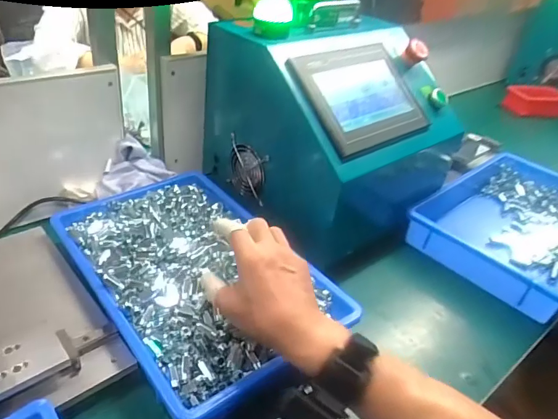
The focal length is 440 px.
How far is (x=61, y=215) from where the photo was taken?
58.2 centimetres

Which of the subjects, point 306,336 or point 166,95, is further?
point 166,95

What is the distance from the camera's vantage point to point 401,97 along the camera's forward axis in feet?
2.154

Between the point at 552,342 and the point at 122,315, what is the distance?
878 mm

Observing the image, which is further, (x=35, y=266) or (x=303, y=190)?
(x=303, y=190)

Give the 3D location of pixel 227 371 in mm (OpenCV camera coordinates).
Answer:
(-54, 164, 438)

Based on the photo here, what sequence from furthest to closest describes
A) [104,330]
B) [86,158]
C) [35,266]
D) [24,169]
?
[86,158] > [24,169] > [35,266] > [104,330]

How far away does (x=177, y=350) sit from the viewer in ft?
1.452

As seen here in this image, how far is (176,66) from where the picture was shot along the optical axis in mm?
679

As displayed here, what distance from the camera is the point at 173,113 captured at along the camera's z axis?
28.40 inches

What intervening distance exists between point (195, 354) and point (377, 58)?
0.492 meters

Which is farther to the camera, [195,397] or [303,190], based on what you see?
[303,190]

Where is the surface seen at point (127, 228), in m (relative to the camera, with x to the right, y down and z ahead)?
(-0.196, 0.023, 0.544)

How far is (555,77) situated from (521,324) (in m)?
0.975

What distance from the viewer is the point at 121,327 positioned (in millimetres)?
451

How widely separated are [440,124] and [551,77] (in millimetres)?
890

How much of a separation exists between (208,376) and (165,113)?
0.454 metres

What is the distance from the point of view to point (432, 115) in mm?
679

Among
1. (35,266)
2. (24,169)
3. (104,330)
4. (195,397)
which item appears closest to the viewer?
(195,397)

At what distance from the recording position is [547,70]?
135.7 centimetres

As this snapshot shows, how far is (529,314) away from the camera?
63.3 centimetres

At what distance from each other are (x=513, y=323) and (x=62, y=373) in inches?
23.69

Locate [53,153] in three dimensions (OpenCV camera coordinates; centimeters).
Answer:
(-33.1, -8.2, 61.5)
